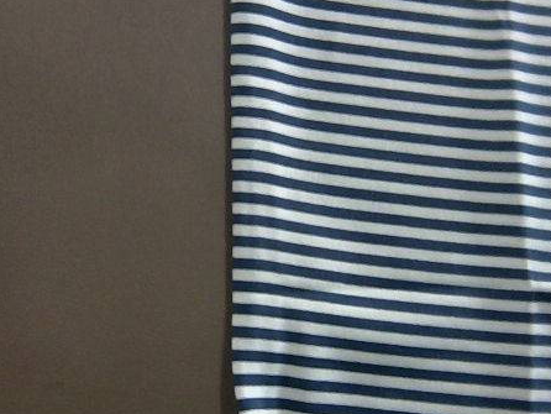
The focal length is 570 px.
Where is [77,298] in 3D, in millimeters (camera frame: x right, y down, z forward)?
(-58, 27, 163)

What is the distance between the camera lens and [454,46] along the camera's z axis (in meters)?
0.190

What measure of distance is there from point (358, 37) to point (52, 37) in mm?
96

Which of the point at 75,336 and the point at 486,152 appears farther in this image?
the point at 486,152

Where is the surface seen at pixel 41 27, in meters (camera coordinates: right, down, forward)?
(-0.072, -0.055, 0.174)

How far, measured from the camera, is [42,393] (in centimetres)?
15.8

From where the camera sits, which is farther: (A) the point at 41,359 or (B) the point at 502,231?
(B) the point at 502,231

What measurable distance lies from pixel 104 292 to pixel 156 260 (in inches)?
0.70

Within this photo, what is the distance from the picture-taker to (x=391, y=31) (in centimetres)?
19.0

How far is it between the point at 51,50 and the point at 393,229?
0.118m

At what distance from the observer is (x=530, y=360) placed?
0.575 ft

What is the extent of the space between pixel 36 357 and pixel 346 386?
90mm

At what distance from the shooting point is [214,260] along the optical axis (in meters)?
0.169

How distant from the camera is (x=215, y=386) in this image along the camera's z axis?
0.163 m

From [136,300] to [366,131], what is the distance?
0.287 feet

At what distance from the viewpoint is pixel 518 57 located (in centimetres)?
19.1

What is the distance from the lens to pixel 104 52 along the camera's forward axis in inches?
6.87

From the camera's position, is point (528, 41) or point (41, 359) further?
point (528, 41)

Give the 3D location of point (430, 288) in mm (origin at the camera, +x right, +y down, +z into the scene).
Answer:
(46, 25, 176)

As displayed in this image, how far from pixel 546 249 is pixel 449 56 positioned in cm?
6.7

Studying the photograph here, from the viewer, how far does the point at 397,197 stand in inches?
7.08
